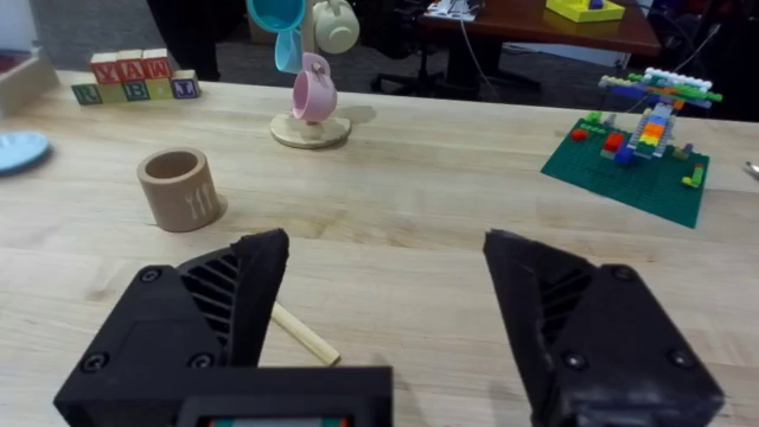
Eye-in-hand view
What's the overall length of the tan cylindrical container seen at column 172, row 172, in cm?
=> It's 8 centimetres long.
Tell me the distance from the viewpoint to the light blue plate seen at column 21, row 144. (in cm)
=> About 50 centimetres from the camera.
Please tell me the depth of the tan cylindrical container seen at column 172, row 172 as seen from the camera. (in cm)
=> 41 centimetres, roughly.
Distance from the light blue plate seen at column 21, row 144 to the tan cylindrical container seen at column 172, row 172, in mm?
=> About 238 millimetres apart.
